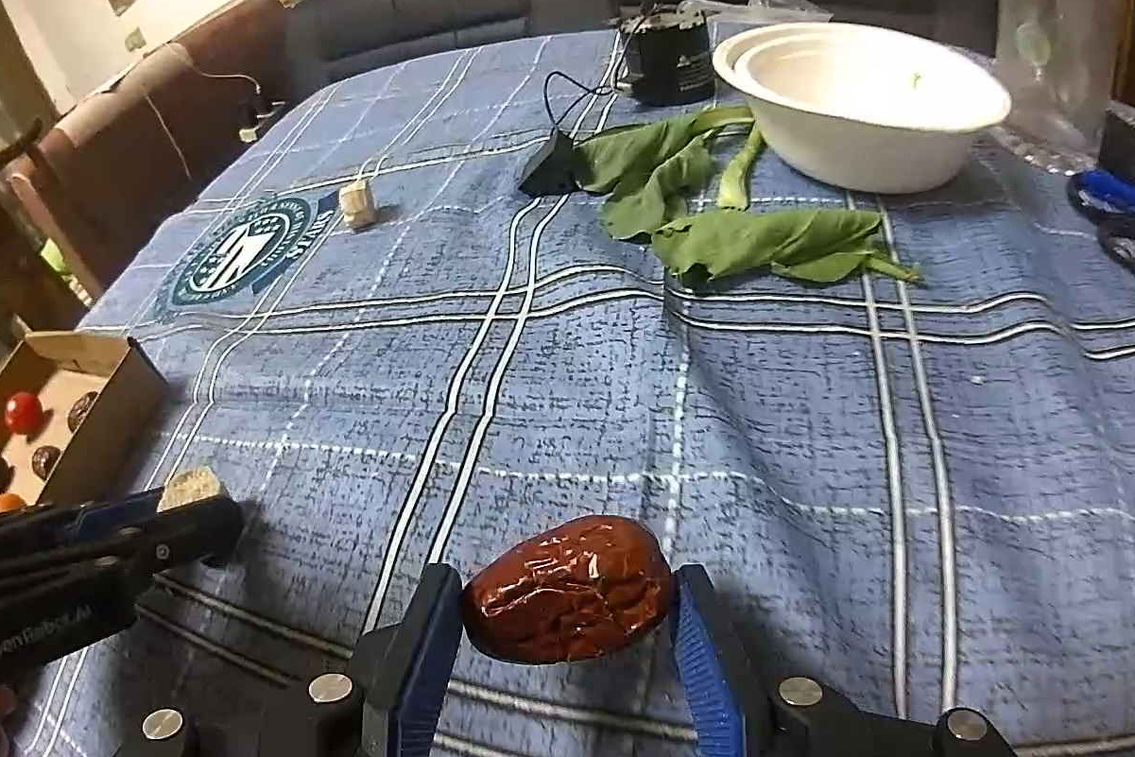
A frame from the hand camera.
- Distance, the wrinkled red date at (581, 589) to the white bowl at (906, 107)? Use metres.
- roughly 0.301 metres
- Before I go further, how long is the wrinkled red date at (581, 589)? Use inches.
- I'd guess 1.7 inches.
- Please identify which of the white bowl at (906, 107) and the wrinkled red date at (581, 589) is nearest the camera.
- Looks like the wrinkled red date.
